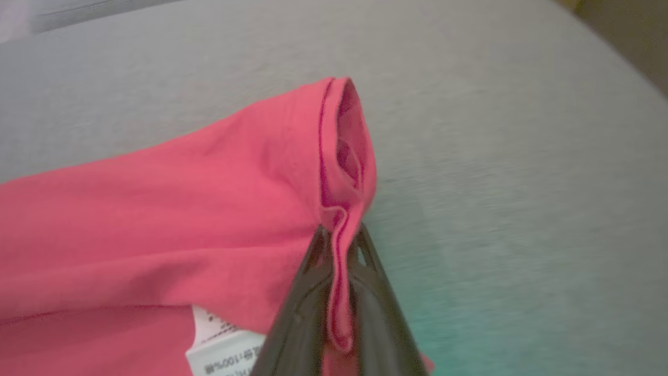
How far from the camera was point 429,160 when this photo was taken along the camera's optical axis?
6.35 inches

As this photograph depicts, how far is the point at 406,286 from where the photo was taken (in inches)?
5.03

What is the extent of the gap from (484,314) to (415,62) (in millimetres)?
164

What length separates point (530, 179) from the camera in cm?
15.5

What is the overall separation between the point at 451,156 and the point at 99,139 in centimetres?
20.5

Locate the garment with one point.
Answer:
(162, 217)

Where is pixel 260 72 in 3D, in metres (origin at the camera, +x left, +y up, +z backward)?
(0.050, 0.078, -0.204)

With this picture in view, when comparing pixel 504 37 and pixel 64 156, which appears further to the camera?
pixel 504 37

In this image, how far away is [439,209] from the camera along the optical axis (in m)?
0.15

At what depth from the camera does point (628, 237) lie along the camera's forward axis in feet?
0.45

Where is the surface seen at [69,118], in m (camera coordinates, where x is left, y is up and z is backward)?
(0.168, 0.044, -0.186)

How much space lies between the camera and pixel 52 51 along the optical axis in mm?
242

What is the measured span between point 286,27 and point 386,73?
0.311 ft

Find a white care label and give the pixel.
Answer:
(222, 355)

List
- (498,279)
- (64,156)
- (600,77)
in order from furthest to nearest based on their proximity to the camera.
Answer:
(600,77)
(64,156)
(498,279)

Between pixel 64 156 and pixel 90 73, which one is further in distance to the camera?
pixel 90 73

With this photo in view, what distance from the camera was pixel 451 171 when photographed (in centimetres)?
15.8

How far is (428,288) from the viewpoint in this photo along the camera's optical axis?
127 millimetres

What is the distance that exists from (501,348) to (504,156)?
0.327 ft
